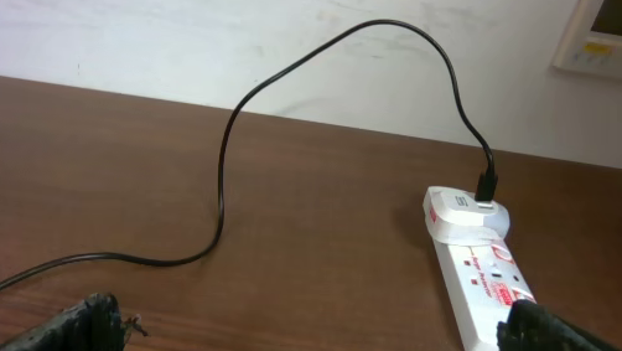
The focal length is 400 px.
Q1. Report the depth value at the surface at (191, 318). Give it in centimeters.
A1. 29

Q2. From this vantage point, how far off is the surface at (84, 21) (centimeters)?
A2. 57

Q3. Is the surface at (181, 180) nearer to the camera than the surface at (196, 123), or the other way round?
A3. surface at (181, 180)

Q4. Say how far the surface at (88, 19) is from the surface at (191, 318). Give it in centimeters.
A4. 48

Q5. For my depth test, please say which of the surface at (483, 350) and the surface at (8, 104) is the farther object.
A5. surface at (8, 104)

